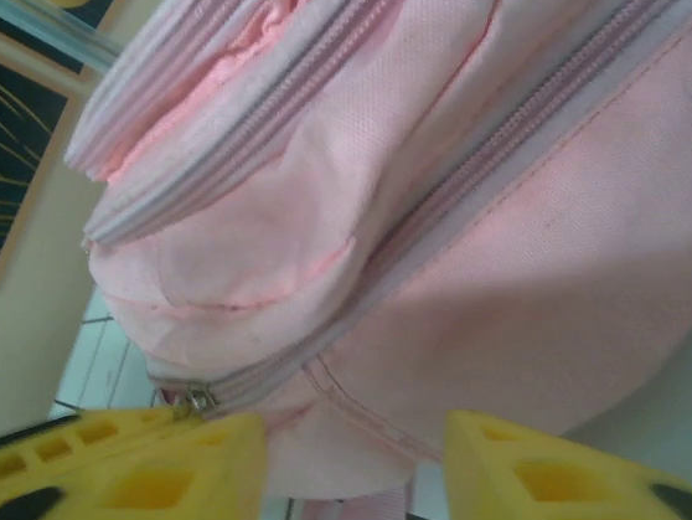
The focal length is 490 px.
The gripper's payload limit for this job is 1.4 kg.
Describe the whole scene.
A light pink fabric bag with several zippers fills most of the view, tilted diagonally. Two yellow gripper fingers with cut-out openings reach in from the bottom edge. Behind the bag on the left are a pale wall, part of a dark framed panel and a white tiled surface.
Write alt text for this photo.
A pale pink zippered bag seen close up between two yellow gripper fingers.
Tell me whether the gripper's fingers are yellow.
Yes, they are yellow.
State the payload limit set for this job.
1.4 kg
The point located at <199, 397> and the point at <629, 272>: which one is nearer to the camera? Format: JSON
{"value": "point at <629, 272>"}
